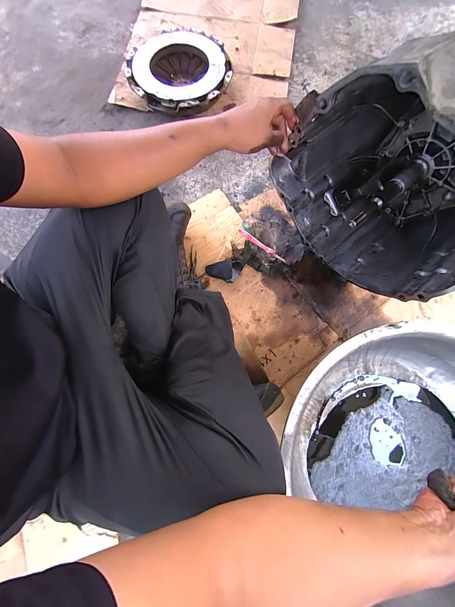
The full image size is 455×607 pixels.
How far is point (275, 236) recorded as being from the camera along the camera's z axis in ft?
2.03

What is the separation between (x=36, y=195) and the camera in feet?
0.95

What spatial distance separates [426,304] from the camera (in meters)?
0.59

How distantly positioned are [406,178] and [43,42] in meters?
1.22

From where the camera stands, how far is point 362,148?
1.855 ft

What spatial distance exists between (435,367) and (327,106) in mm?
556

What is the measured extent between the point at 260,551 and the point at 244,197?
69.6 centimetres

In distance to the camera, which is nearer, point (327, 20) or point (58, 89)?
point (58, 89)

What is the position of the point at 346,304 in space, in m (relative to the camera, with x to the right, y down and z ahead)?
(0.296, 0.002, 0.594)

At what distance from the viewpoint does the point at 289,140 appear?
1.438 feet

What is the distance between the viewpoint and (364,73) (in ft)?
0.93

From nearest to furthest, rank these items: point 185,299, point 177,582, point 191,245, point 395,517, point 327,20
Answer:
point 177,582 < point 395,517 < point 185,299 < point 191,245 < point 327,20

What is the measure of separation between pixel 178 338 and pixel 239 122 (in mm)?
369

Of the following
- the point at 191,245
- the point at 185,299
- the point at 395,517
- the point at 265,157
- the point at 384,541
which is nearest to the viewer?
the point at 384,541

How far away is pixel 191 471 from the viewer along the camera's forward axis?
0.970 ft

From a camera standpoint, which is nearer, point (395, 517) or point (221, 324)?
point (395, 517)

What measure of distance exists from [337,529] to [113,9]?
154.0 cm

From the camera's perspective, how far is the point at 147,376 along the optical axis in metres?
0.47

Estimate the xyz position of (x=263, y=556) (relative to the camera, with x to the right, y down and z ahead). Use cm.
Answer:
(3.1, 22.1, 20.8)

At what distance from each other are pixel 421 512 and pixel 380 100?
642mm

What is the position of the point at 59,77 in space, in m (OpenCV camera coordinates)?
(-0.542, -0.729, 0.768)

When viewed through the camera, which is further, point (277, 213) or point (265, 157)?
point (265, 157)

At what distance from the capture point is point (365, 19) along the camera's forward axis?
33.39 inches
